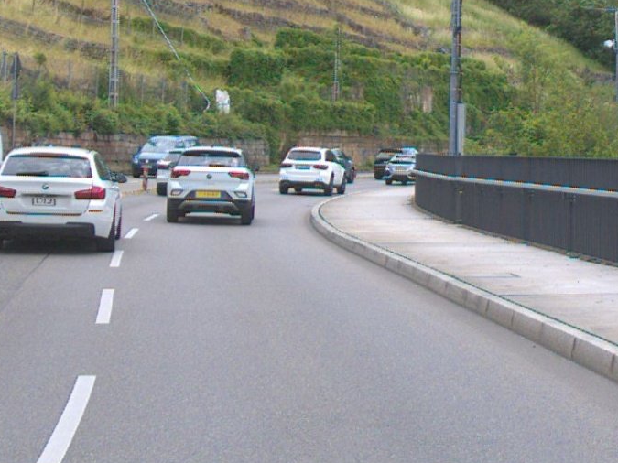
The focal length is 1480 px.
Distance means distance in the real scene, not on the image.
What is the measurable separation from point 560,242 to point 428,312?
747 cm

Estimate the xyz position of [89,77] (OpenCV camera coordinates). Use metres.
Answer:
(-9.89, -6.69, 67.79)

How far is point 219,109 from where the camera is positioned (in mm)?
80371

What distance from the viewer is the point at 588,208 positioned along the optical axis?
20119mm

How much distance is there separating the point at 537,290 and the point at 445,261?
3.66m

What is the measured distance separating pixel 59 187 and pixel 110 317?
7046 mm

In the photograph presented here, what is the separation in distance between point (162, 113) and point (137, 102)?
1298 millimetres

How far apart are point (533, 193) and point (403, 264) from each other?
4455 millimetres

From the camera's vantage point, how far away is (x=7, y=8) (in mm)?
74116

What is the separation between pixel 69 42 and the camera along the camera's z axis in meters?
75.6

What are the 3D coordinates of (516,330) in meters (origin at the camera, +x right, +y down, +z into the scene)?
(1.84, 0.85, 13.10)

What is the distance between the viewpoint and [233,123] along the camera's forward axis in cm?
8015

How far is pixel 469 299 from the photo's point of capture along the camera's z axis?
50.2ft

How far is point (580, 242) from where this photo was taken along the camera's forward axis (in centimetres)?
2037

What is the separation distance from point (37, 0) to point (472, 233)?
189ft

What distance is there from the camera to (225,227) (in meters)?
29.8

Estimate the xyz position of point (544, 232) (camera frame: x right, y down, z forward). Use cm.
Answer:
(358, 3, 2234)

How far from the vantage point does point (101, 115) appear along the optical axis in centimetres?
6559
